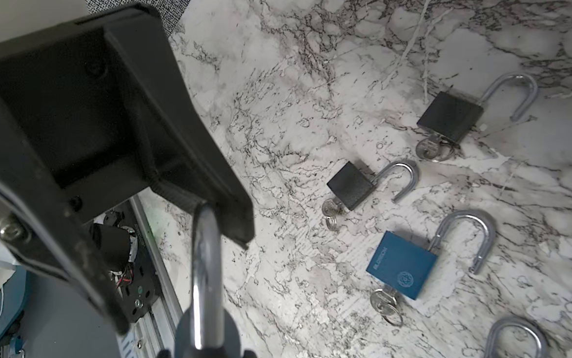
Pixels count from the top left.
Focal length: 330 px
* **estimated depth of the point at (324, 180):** 13.0 in
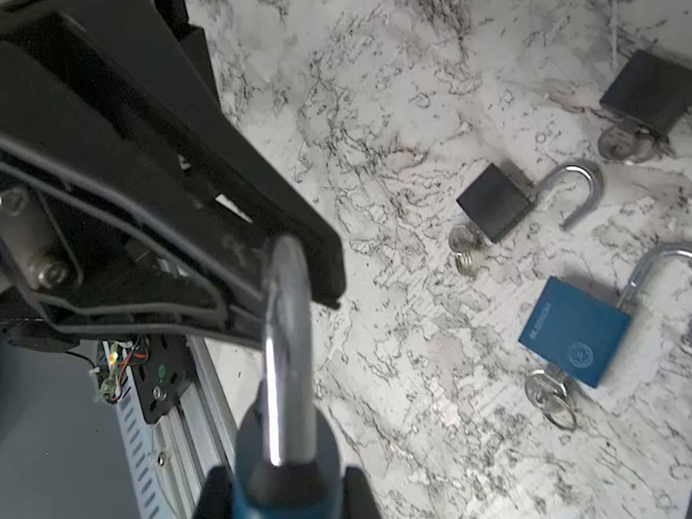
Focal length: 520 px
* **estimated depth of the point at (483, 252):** 11.7 in
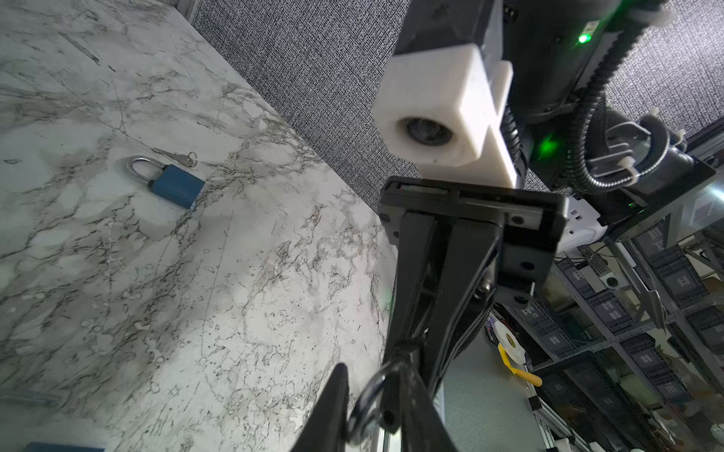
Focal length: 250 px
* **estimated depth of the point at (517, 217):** 5.2 in
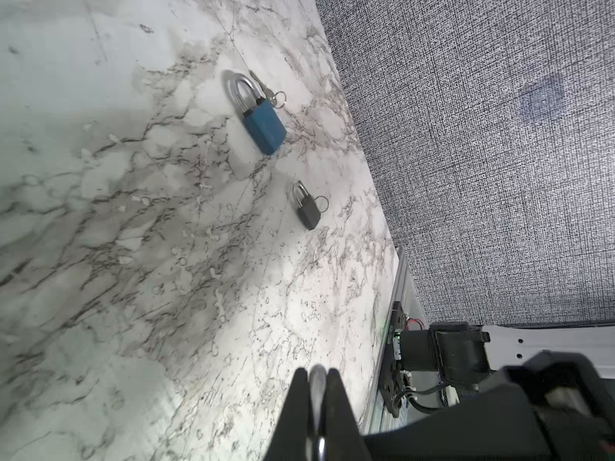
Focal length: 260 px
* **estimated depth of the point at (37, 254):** 4.5 in
